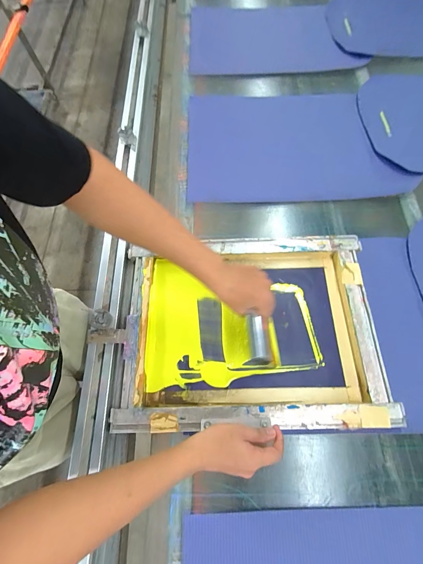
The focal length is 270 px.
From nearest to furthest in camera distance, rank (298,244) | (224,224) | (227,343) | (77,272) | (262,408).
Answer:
1. (262,408)
2. (227,343)
3. (298,244)
4. (224,224)
5. (77,272)

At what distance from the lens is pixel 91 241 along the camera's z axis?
153.1cm

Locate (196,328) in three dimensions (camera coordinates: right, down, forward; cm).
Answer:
(-3.1, 9.6, 55.6)

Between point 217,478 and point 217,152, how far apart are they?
3.038 feet

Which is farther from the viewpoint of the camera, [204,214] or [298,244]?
[204,214]

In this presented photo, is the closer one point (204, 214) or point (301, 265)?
point (301, 265)

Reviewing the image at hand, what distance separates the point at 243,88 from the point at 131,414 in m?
0.960

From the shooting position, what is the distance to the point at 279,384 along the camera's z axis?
511 millimetres

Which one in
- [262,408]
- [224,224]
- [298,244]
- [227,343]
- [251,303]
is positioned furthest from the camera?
[224,224]

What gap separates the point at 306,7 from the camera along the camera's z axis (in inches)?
40.42

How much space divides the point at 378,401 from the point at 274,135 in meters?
0.785

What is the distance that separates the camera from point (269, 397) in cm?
49.8

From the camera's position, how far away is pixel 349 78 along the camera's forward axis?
808 millimetres

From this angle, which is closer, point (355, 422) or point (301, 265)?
point (355, 422)

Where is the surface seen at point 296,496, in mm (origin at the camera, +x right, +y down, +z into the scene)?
(141, 356, 447)

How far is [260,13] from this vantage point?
3.493 ft

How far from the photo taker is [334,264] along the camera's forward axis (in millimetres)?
577

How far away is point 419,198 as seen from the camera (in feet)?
2.094

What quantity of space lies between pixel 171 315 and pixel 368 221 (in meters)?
0.506

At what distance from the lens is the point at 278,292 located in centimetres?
58.2

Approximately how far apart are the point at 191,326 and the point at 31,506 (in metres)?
0.344

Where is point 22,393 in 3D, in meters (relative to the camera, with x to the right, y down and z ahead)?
(-0.209, 0.123, 0.297)

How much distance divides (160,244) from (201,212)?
32.8 cm
